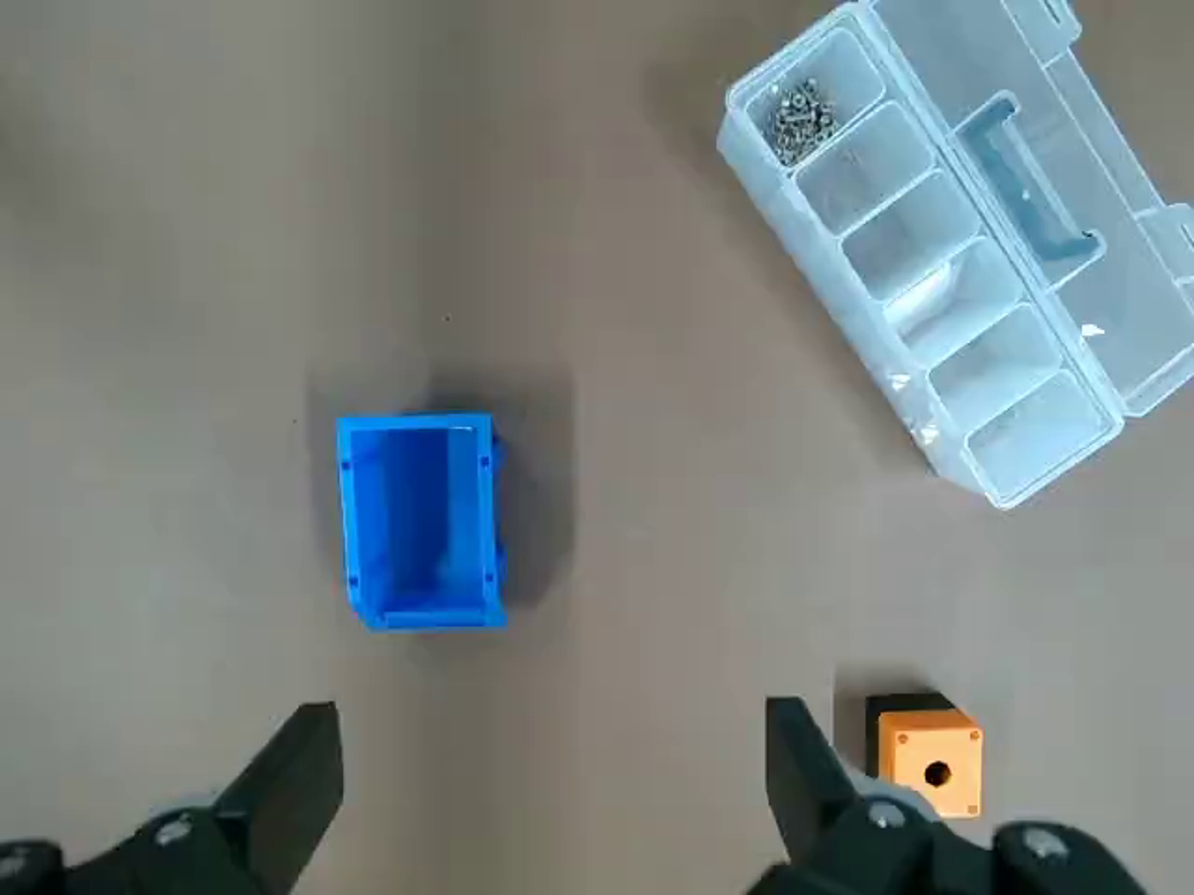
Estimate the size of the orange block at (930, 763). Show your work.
Actual size ≈ 7.8 cm
Edge pixels: (879, 763), (982, 763)
Size in pixels = 982 - 879 = 103 px
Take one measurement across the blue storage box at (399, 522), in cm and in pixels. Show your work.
Actual size ≈ 11.3 cm
Edge pixels: (343, 525), (494, 518)
Size in pixels = sqrt((494 - 343)^2 + (525 - 518)^2) = 151 px
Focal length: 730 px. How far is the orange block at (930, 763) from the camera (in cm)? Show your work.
Depth = focal length * actual size / size in pixels = 730 * 7.8 / 103 = 55.3 cm
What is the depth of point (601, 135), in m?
0.575
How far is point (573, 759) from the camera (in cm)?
63.8
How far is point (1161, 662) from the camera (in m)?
0.629
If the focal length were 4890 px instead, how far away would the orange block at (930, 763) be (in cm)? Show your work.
Depth = focal length * actual size / size in pixels = 4890 * 7.8 / 103 = 370.3 cm
